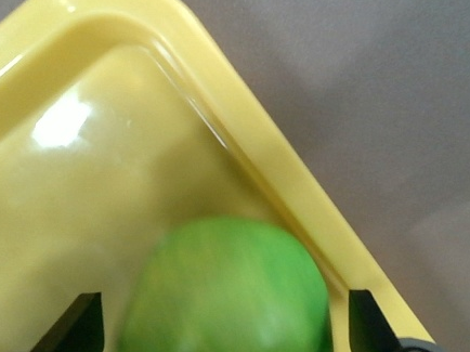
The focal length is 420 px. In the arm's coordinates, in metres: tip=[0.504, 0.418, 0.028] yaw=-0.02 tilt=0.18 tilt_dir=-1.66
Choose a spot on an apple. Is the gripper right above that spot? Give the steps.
Apple: at (224, 317)
Going straight down, the gripper lands at: (226, 299)
Offset right in the picture ≈ 0.003 m
Offset up in the picture ≈ 0.019 m (measured parallel to the ground, though from here the point appears below the landing spot)
Picture right, in the arm's axes = (cos(yaw), sin(yaw)) = (cos(-0.02), sin(-0.02)) = (1.000, -0.020)
Picture up, in the arm's axes = (-sin(yaw), cos(yaw)) = (0.020, 1.000)
Move = offset right × picture right + offset up × picture up = 0.003 × (1.000, -0.020) + 0.019 × (0.020, 1.000) = (0.003, 0.019) m
Target = tip + move = (0.504, 0.418) + (0.003, 0.019) = (0.507, 0.437) m
Length of the move = √(0.003² + 0.019²) = 0.019 m
Lined up (within 0.02 m)? 0.019 < 0.02, so yes
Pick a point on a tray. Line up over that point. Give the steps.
Tray: at (35, 187)
Going straight down, the gripper lands at: (226, 299)
Offset right in the picture ≈ -0.080 m
Offset up in the picture ≈ 0.039 m
Picture right, in the arm's axes = (cos(yaw), sin(yaw)) = (cos(-0.02), sin(-0.02)) = (1.000, -0.020)
Picture up, in the arm's axes = (-sin(yaw), cos(yaw)) = (0.020, 1.000)
Move = offset right × picture right + offset up × picture up = -0.080 × (1.000, -0.020) + 0.039 × (0.020, 1.000) = (-0.079, 0.041) m
Target = tip + move = (0.504, 0.418) + (-0.079, 0.041) = (0.425, 0.459) m
Length of the move = √((-0.079)² + 0.041²) = 0.089 m
Lined up before the move (within 0.02 m)? 0.089 ≥ 0.02, so no
